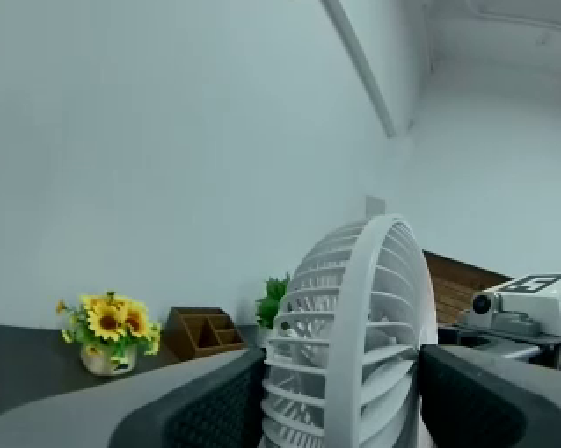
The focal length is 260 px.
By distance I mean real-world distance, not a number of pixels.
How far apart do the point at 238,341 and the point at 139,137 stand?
0.65 m

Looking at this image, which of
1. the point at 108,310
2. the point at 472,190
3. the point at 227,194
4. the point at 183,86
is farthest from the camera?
the point at 472,190

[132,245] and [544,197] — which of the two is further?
[544,197]

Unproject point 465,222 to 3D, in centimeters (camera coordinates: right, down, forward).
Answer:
(114.1, -0.9, 138.8)

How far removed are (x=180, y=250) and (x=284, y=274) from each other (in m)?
0.56

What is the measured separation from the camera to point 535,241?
3.633 feet

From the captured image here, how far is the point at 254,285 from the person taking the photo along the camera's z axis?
3.588 feet

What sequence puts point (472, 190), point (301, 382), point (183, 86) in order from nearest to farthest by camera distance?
1. point (301, 382)
2. point (183, 86)
3. point (472, 190)

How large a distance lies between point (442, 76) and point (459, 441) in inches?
94.43

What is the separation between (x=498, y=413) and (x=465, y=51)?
97.22 inches

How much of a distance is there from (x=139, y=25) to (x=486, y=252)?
1857 millimetres

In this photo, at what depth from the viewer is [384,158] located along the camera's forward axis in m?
1.67

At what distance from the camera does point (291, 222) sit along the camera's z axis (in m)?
1.16

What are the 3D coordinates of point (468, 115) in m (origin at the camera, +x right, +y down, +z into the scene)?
(1.323, -0.807, 1.507)

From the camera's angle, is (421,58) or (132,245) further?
(421,58)

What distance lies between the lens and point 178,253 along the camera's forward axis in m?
0.80

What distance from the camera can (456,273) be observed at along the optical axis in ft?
4.97

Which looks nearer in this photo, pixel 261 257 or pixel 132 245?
pixel 132 245

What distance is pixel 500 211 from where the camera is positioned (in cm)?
126.7

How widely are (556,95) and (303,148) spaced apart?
192.9 centimetres

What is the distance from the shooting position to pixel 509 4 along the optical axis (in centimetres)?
103.5

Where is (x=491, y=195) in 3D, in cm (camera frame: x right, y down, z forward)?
(131.0, -18.0, 131.8)

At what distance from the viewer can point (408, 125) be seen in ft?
5.65
